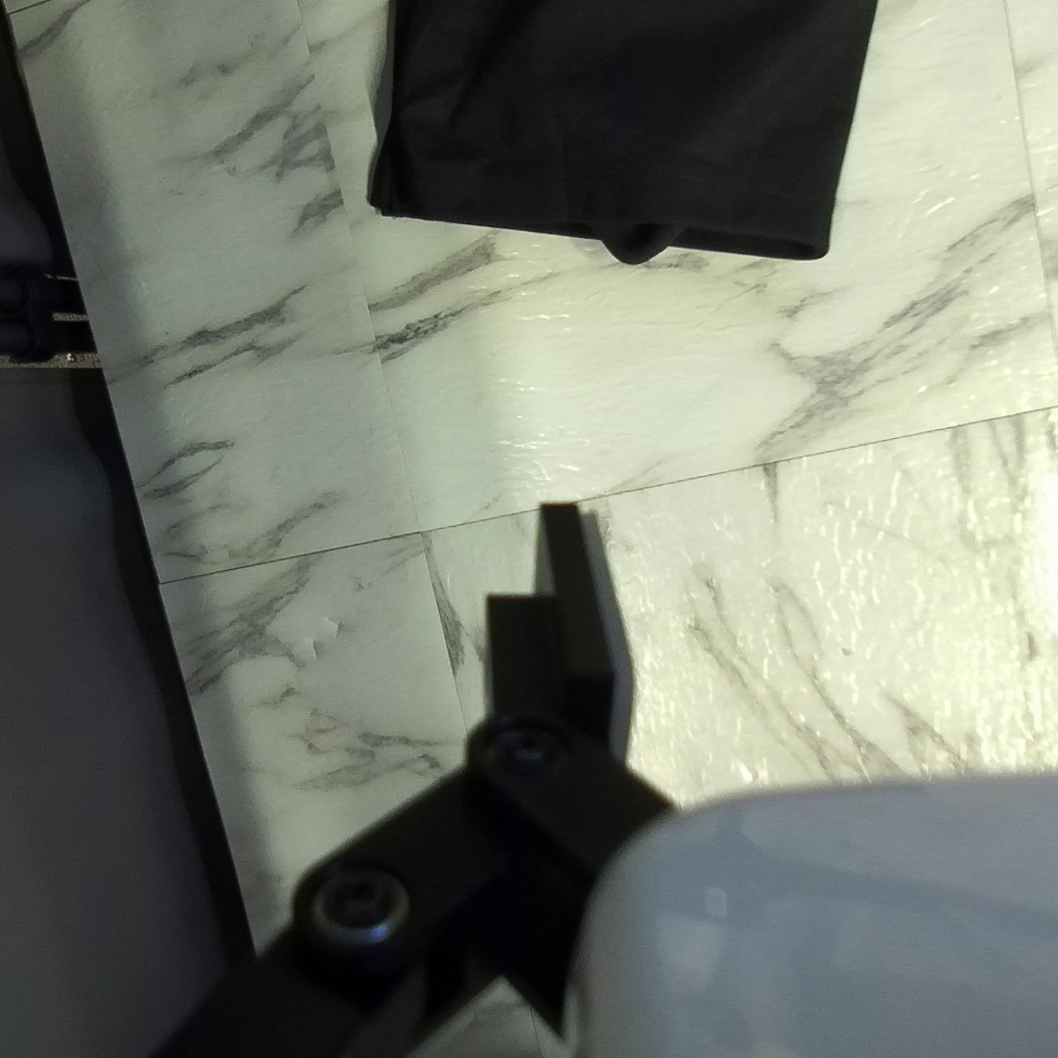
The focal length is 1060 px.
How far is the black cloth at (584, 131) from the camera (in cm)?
48.6
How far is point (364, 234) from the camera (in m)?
0.532
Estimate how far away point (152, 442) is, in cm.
57.8
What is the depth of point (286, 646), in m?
0.583
